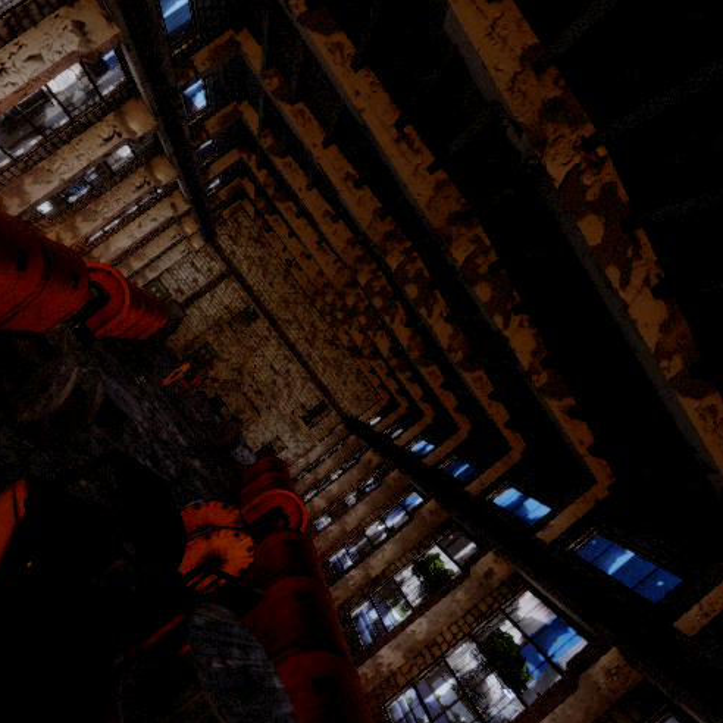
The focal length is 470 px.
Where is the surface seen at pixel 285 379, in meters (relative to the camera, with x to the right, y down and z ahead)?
(-5.71, 1.42, 34.39)

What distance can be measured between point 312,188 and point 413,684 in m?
18.6

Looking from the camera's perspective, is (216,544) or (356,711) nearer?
(356,711)

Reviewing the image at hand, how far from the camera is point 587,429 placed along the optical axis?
1403cm

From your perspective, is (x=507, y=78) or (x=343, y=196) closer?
(x=507, y=78)

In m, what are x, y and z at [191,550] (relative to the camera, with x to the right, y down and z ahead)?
(-3.52, 3.90, 9.16)

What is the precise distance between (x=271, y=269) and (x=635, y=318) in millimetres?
28094

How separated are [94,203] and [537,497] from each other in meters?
20.2

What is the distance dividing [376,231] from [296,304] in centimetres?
1825

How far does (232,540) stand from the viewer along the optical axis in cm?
960

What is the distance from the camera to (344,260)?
21301mm

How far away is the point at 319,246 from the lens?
2551 cm

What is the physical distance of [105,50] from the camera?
1094cm

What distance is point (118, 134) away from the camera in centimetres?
1486

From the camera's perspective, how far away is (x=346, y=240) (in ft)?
69.8

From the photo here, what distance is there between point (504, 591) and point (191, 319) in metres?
26.9

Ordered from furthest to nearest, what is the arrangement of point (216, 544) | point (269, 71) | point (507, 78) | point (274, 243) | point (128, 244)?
1. point (274, 243)
2. point (128, 244)
3. point (269, 71)
4. point (216, 544)
5. point (507, 78)

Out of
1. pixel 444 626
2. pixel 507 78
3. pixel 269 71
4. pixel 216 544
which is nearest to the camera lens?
pixel 507 78

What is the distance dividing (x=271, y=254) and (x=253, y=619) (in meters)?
27.5

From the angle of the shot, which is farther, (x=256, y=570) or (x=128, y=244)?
(x=128, y=244)

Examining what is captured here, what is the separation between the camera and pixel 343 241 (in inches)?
837

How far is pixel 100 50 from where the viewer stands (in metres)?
10.8

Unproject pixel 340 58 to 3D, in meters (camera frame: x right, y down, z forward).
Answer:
(-0.59, -7.30, 12.00)
